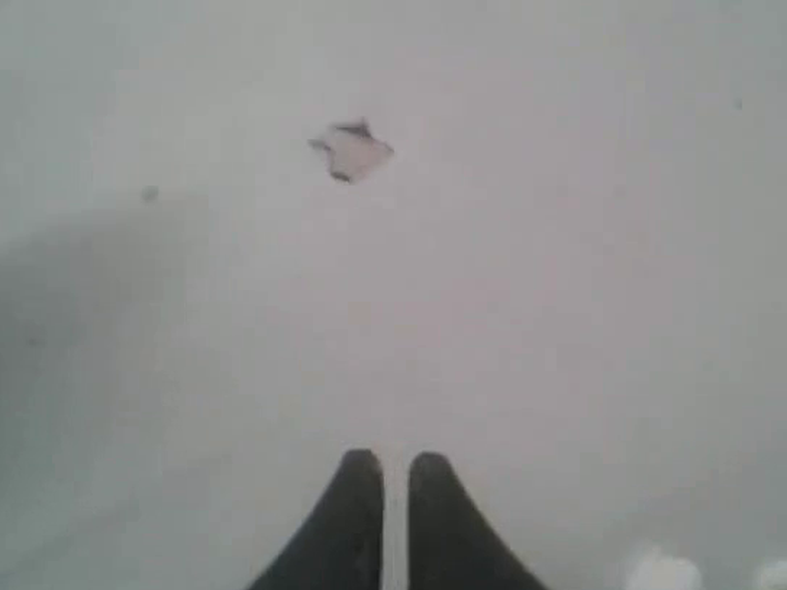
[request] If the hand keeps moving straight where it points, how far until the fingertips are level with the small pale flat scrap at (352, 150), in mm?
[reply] 141mm.
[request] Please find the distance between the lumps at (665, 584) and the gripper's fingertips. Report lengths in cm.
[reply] 12.5cm.
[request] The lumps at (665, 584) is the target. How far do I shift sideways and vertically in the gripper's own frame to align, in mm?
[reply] 79mm right; 72mm down.
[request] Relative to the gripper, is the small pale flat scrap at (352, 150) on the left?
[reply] Yes.
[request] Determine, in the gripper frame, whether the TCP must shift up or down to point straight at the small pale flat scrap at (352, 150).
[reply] Up.
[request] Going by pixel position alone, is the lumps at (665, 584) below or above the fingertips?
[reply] Below.
